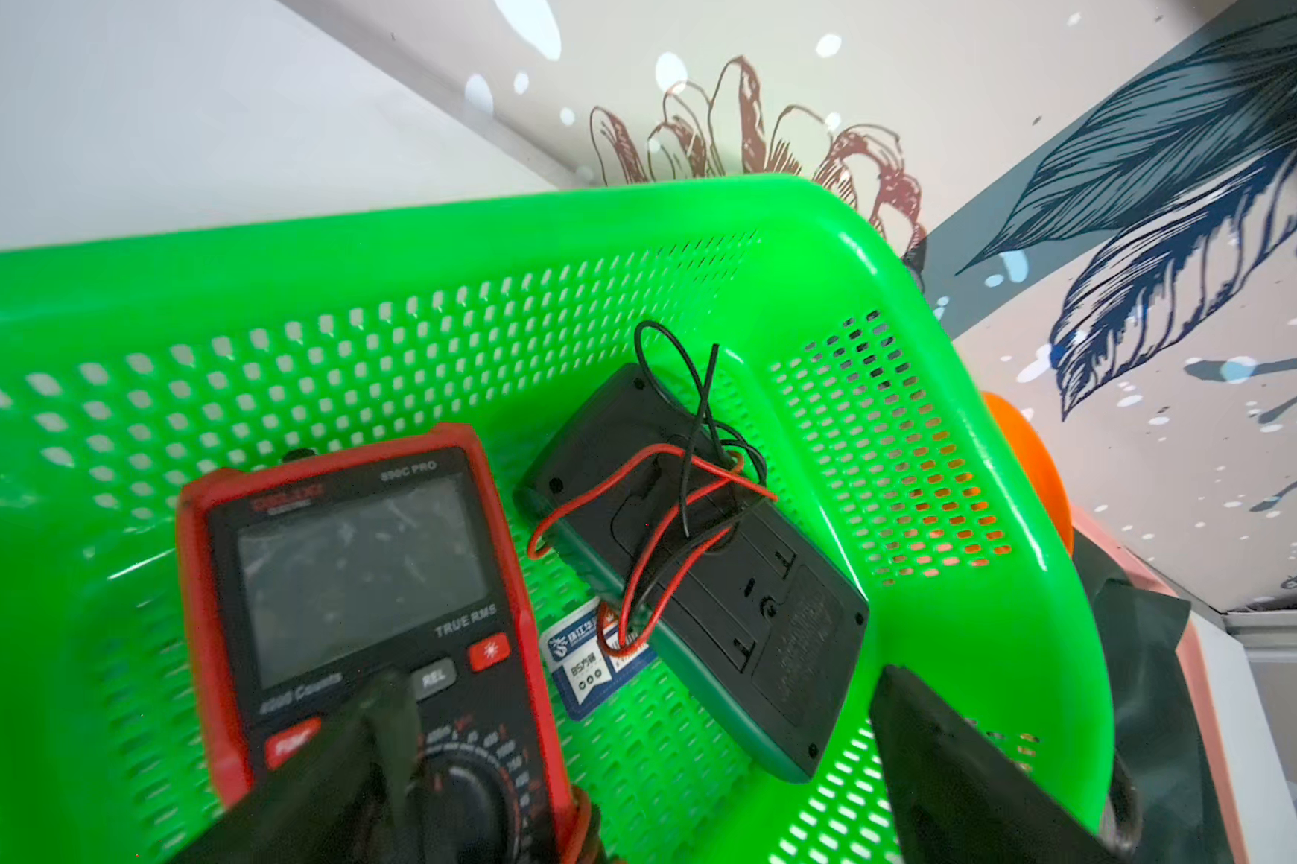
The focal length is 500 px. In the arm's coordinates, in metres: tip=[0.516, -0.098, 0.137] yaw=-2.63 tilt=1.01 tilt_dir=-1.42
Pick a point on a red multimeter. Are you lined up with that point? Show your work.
Red multimeter: pixel (359, 574)
Where the gripper would land if lowered straight down: (534, 681)
Offset right in the picture ≈ -0.050 m
Offset up in the picture ≈ 0.025 m
Picture right, in the arm's axes = (cos(yaw), sin(yaw)) = (cos(-2.63), sin(-2.63)) = (-0.872, -0.490)
Picture up, in the arm's axes = (-sin(yaw), cos(yaw)) = (0.490, -0.872)
Move = offset right · picture right + offset up · picture up = -0.050 · (-0.872, -0.490) + 0.025 · (0.490, -0.872) = (0.056, 0.003) m
New position = tip + move = (0.516, -0.098) + (0.056, 0.003) = (0.572, -0.095) m
Length of the move = √(0.056² + 0.003²) = 0.056 m
Lined up (within 0.02 m)? 0.056 ≥ 0.02, so no
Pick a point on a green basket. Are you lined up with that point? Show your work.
Green basket: pixel (481, 226)
Where the gripper would land if lowered straight down: (534, 681)
Offset right in the picture ≈ -0.040 m
Offset up in the picture ≈ 0.109 m
Picture right, in the arm's axes = (cos(yaw), sin(yaw)) = (cos(-2.63), sin(-2.63)) = (-0.872, -0.490)
Picture up, in the arm's axes = (-sin(yaw), cos(yaw)) = (0.490, -0.872)
Move = offset right · picture right + offset up · picture up = -0.040 · (-0.872, -0.490) + 0.109 · (0.490, -0.872) = (0.088, -0.075) m
New position = tip + move = (0.516, -0.098) + (0.088, -0.075) = (0.604, -0.173) m
Length of the move = √(0.088² + (-0.075)²) = 0.116 m
Lined up (within 0.02 m)? 0.116 ≥ 0.02, so no
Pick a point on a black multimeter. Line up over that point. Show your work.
Black multimeter: pixel (714, 574)
Where the gripper would land if lowered straight down: (534, 681)
Offset right in the picture ≈ 0.080 m
Offset up in the picture ≈ 0.036 m
Picture right, in the arm's axes = (cos(yaw), sin(yaw)) = (cos(-2.63), sin(-2.63)) = (-0.872, -0.490)
Picture up, in the arm's axes = (-sin(yaw), cos(yaw)) = (0.490, -0.872)
Move = offset right · picture right + offset up · picture up = 0.080 · (-0.872, -0.490) + 0.036 · (0.490, -0.872) = (-0.052, -0.071) m
New position = tip + move = (0.516, -0.098) + (-0.052, -0.071) = (0.464, -0.169) m
Length of the move = √((-0.052)² + (-0.071)²) = 0.088 m
Lined up before the move (within 0.02 m)? 0.088 ≥ 0.02, so no
